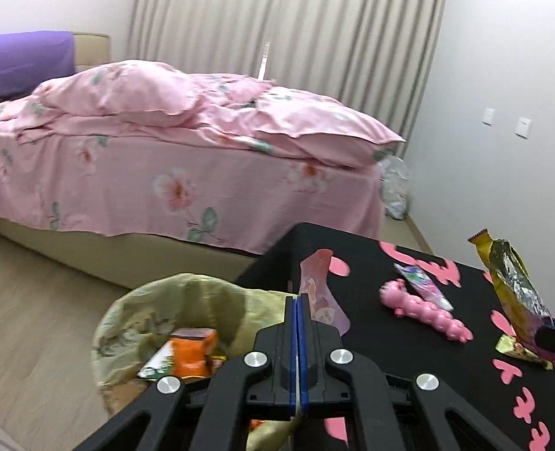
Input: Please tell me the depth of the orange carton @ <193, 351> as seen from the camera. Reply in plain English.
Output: Somewhere near 250 millimetres.
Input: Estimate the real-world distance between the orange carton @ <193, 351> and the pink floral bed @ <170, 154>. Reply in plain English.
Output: approx 480 millimetres
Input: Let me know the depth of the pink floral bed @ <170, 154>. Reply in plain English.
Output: 592 millimetres or so.
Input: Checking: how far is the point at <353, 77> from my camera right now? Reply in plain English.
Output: That's 1986 millimetres.
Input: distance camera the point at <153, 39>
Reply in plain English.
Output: The point at <153, 39> sits about 1927 millimetres away.
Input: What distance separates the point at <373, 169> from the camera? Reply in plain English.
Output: The point at <373, 169> sits about 626 millimetres away.
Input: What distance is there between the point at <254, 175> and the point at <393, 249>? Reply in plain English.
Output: Estimated: 330 millimetres.
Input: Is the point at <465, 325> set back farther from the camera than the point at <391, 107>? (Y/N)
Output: N
